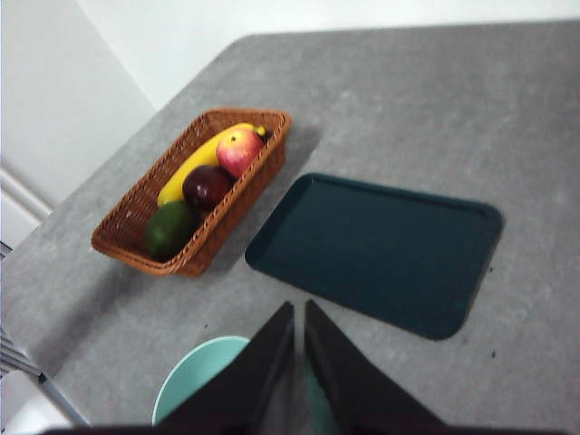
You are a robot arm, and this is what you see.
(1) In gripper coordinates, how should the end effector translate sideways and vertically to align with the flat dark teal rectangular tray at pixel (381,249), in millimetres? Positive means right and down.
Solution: 92, 125
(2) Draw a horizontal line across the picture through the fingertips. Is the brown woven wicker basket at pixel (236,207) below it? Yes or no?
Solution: No.
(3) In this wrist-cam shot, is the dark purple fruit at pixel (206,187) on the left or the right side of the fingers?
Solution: left
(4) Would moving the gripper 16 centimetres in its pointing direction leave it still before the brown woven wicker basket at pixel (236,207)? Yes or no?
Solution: Yes.
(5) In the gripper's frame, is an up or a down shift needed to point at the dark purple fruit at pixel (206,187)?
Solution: down
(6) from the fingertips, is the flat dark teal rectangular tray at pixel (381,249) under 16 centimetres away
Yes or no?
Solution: No.
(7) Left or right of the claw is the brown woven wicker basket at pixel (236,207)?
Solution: left
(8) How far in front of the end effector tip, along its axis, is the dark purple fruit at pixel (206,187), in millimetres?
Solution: 420
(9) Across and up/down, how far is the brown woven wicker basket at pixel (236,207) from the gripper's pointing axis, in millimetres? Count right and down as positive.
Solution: -80, 112
